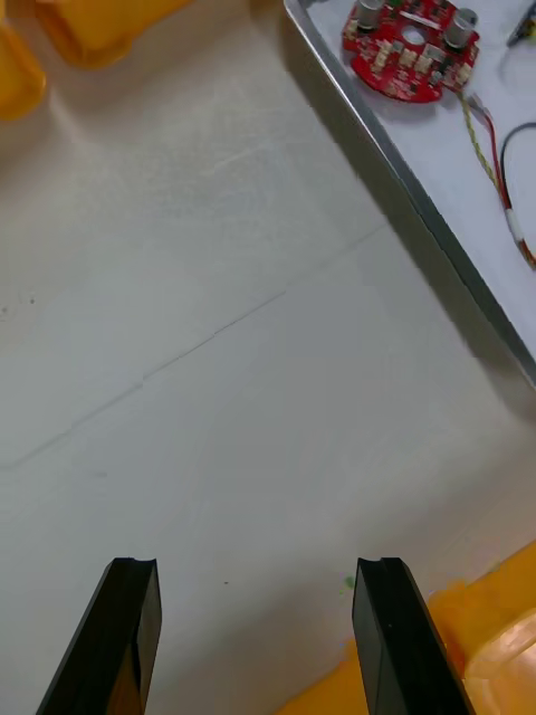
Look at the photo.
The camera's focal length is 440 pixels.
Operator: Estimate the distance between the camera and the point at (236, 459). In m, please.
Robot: 0.291
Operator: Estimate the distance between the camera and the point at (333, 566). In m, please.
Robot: 0.294
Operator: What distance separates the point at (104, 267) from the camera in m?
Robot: 0.290
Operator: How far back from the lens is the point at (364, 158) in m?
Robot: 0.301
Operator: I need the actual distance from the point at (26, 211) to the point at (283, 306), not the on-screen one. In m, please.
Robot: 0.181
